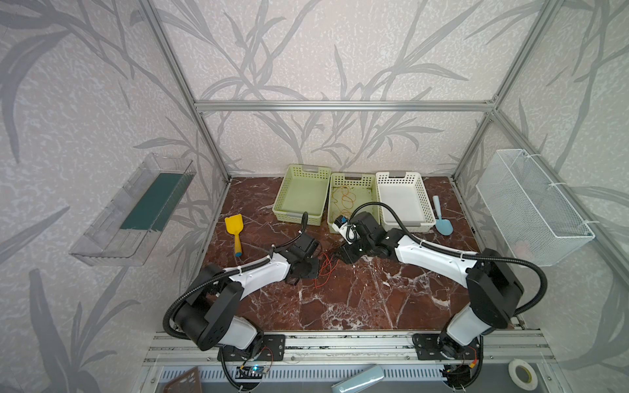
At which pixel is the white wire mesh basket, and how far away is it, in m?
(541, 223), 0.634 m
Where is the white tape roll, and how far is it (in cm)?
(515, 363), 72.2 cm
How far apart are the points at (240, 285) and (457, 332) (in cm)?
55.0
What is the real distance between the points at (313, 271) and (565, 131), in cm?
87.3
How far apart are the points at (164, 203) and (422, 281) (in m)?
0.88
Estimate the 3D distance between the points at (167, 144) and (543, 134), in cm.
126.2
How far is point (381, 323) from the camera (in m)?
0.80
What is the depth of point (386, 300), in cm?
84.9
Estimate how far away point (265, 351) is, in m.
0.74
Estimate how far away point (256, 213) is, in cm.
109.7
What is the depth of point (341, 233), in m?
0.78
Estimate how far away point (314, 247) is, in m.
0.74
